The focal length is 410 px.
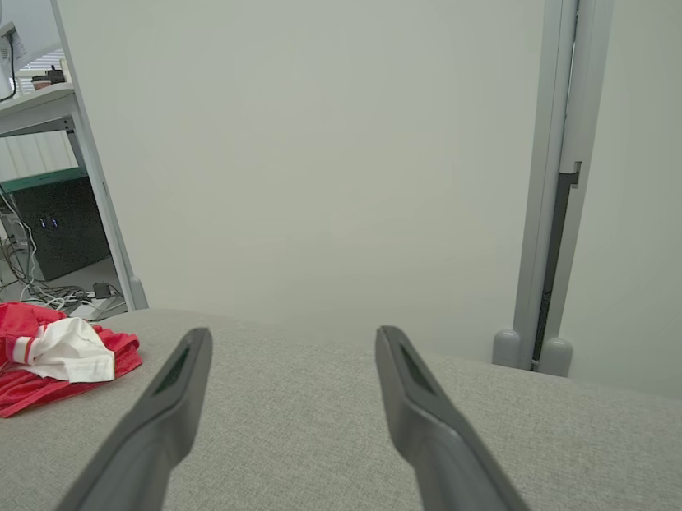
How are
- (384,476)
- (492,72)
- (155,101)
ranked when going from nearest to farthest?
(384,476)
(492,72)
(155,101)

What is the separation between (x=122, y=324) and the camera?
0.520 metres

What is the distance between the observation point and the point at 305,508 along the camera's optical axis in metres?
0.219

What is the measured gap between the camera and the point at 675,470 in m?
0.249

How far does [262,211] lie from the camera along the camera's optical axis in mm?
816

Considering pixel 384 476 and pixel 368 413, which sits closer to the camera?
pixel 384 476

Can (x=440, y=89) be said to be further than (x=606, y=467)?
Yes

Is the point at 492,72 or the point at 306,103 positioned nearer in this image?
the point at 492,72

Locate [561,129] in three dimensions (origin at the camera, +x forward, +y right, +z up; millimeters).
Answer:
(573, 278, 159)

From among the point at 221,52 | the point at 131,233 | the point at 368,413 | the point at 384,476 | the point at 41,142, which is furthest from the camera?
the point at 41,142

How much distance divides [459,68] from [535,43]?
0.091 metres

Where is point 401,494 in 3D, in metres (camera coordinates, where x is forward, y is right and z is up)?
(0.229, 0.036, -0.140)

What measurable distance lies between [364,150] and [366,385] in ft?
1.455

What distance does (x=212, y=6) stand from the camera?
0.723 metres

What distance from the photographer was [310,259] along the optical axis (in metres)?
0.797

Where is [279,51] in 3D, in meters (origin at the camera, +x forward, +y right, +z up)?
(0.699, -0.104, 0.335)

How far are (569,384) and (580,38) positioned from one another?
414 mm

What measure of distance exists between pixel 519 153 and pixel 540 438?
42.3 centimetres

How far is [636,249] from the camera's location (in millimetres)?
566

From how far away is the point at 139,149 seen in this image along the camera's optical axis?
0.908 m

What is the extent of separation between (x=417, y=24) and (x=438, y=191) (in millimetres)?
229

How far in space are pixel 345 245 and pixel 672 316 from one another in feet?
1.551

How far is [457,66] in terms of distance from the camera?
0.598 metres
